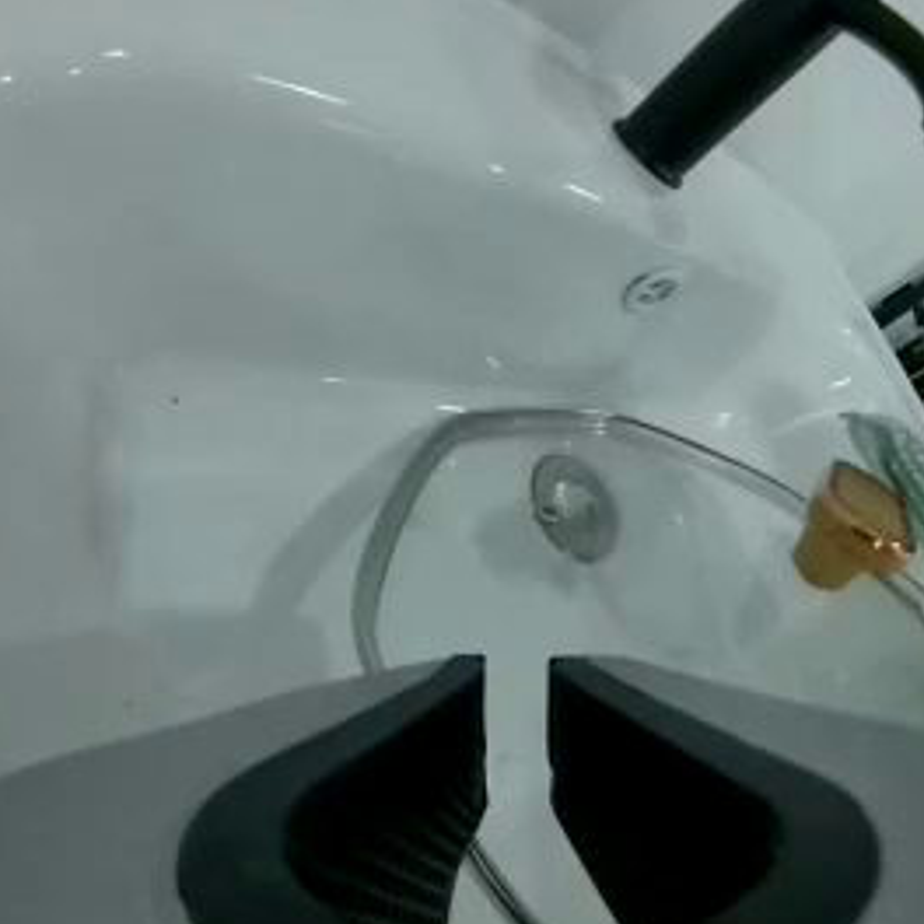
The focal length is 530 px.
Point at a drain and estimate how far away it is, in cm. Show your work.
Position in the image: (575, 509)
Opposite edges: (541, 458), (605, 554)
Size in pixels = √((605 − 541)² + (554 − 458)²) = 115 px
True size ≈ 6.1 cm
Depth = focal length × true size ÷ size in pixels = 530 × 6.1 ÷ 115 = 28.1 cm
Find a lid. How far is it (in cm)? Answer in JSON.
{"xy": [708, 568], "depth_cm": 30.7}
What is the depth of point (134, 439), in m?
0.15
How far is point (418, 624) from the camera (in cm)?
19.0
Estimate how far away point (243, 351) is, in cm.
17.8
